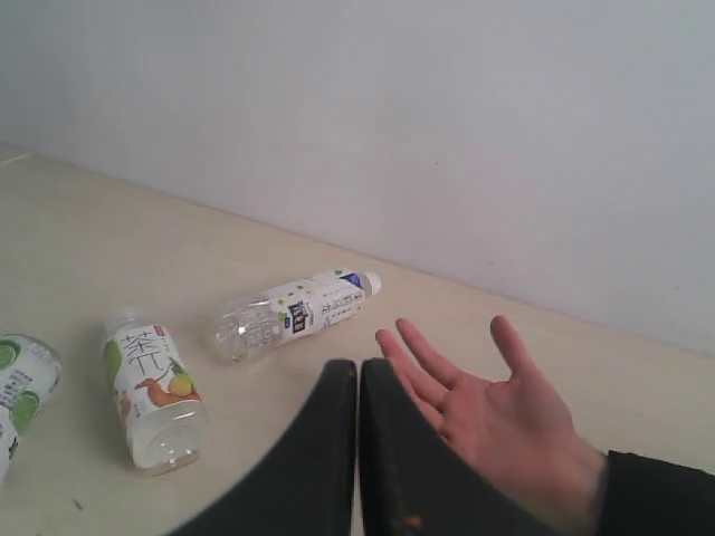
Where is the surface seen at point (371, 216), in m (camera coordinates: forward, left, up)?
(0.777, -0.023, 0.042)

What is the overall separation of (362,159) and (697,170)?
0.385 metres

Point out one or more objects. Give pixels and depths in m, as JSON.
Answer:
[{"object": "slim white bottle", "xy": [293, 312], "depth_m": 0.584}]

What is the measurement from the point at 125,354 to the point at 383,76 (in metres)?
0.428

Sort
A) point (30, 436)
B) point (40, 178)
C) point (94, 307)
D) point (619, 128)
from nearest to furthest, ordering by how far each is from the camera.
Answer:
point (30, 436) < point (619, 128) < point (94, 307) < point (40, 178)

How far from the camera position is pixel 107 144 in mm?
947

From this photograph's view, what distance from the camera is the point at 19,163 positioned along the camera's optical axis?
0.985m

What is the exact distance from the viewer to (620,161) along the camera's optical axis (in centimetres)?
60.3

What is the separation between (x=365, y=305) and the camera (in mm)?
697

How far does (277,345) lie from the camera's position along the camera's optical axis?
1.938 feet

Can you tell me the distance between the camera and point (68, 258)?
2.412 ft

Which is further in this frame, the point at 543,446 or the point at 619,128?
the point at 619,128

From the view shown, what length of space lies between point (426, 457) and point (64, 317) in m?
0.646

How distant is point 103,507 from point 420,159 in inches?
19.74

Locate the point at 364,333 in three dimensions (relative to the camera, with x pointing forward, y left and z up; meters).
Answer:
(0.647, -0.011, -0.103)

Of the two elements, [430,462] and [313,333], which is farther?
[313,333]

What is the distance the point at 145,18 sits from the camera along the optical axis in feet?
2.596

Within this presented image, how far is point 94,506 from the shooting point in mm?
432
